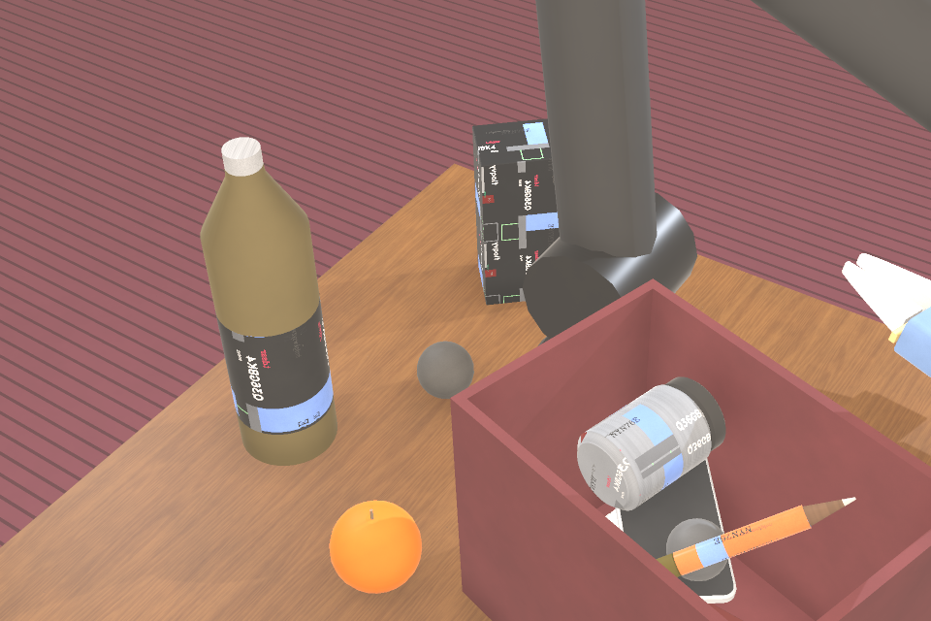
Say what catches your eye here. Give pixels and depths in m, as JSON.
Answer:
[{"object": "ball", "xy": [445, 370], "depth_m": 1.254}, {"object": "bottle", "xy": [269, 311], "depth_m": 1.115}]

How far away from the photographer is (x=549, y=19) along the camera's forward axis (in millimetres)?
1022

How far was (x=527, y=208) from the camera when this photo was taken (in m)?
1.314

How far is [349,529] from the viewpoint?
1091mm

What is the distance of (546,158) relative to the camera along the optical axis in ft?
4.203

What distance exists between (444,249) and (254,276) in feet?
1.307

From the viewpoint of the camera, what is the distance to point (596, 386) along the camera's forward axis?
1079mm

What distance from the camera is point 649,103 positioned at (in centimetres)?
108.3

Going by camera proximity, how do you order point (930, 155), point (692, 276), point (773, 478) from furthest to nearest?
point (930, 155) > point (692, 276) > point (773, 478)

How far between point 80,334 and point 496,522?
1.818 metres

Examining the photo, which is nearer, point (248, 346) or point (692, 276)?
point (248, 346)

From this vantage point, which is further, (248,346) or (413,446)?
(413,446)

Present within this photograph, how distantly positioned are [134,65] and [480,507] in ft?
8.658

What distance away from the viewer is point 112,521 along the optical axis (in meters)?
1.191

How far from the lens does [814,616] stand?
3.547 feet

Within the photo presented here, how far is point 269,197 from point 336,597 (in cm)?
32.7

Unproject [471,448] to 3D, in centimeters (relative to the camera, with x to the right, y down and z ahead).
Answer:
(0.4, 9.9, 98.6)

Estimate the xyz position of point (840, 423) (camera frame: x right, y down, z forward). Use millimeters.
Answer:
(258, 78, 952)
